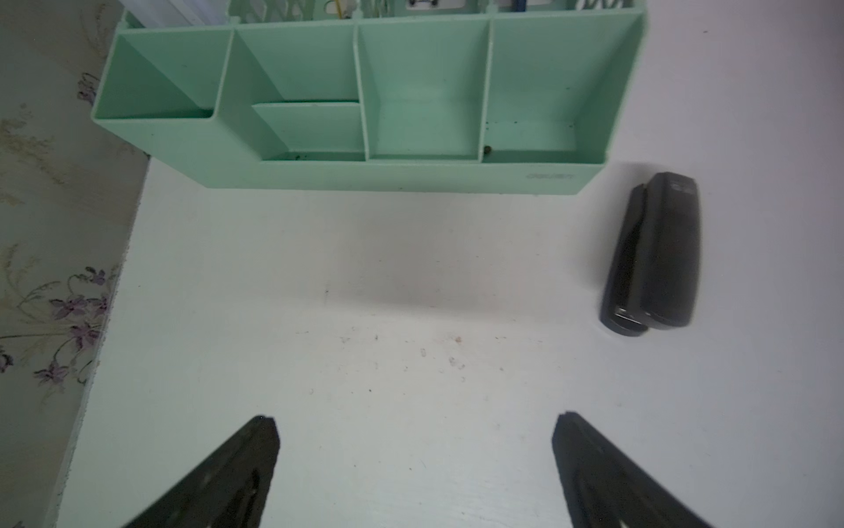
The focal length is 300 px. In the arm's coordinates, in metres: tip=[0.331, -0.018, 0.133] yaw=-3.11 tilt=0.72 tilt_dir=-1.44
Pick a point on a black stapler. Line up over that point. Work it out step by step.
Black stapler: pixel (652, 281)
Where the gripper would land: (434, 377)
Offset right in the picture ≈ 0.134 m
Offset up in the picture ≈ 0.058 m
Picture right, in the arm's axes = (cos(yaw), sin(yaw)) = (cos(-3.11), sin(-3.11)) = (-1.000, -0.032)
Picture up, in the arm's axes = (-sin(yaw), cos(yaw)) = (0.032, -1.000)
Move = offset right · picture right + offset up · picture up = 0.134 · (-1.000, -0.032) + 0.058 · (0.032, -1.000) = (-0.132, -0.062) m
Goal = tip + move = (0.331, -0.018) + (-0.132, -0.062) = (0.199, -0.080) m
Length of the move = √((-0.132)² + (-0.062)²) = 0.146 m
Lined up already (within 0.02 m)? 0.146 ≥ 0.02, so no
